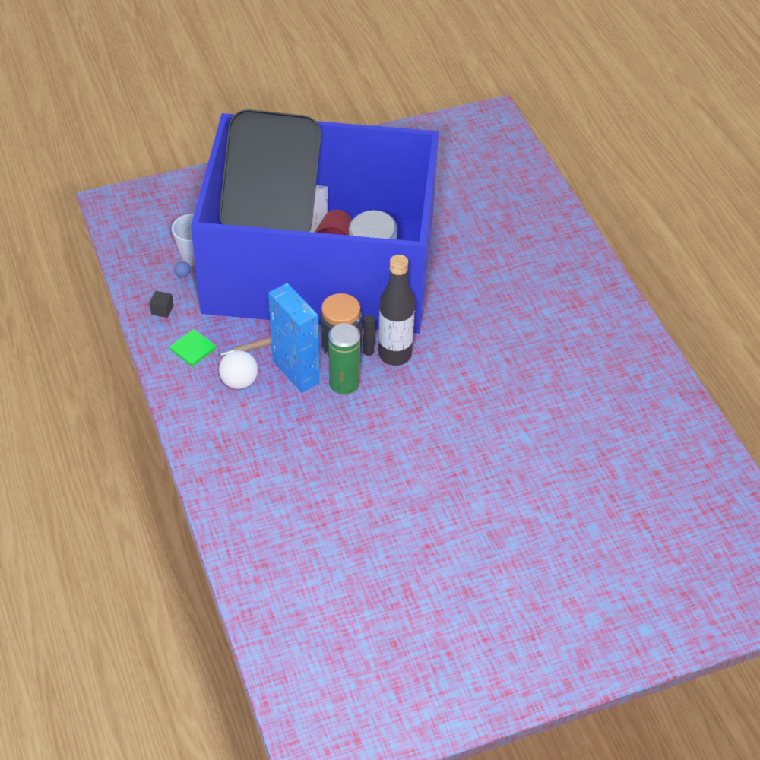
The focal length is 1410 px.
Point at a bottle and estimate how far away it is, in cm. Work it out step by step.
Position in the image: (397, 315)
Opposite edges: (380, 309), (413, 311)
Apparent span = √((413 − 380)² + (311 − 309)²) = 33 px
Real span ≈ 5.7 cm
Distance from the camera = focal length × real span / apparent span = 1410 × 5.7 / 33 = 243.5 cm
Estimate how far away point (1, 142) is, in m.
3.781
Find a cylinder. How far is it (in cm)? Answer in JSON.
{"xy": [368, 335], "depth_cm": 245.9}
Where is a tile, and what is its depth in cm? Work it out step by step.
Position in the image: (192, 347)
Opposite edges: (180, 357), (205, 338)
Apparent span = √((205 − 180)² + (357 − 338)²) = 31 px
Real span ≈ 5.7 cm
Distance from the camera = focal length × real span / apparent span = 1410 × 5.7 / 31 = 259.3 cm
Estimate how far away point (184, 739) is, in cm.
268.8
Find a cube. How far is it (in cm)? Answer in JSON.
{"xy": [161, 304], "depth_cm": 252.8}
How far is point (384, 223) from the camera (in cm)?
248.6
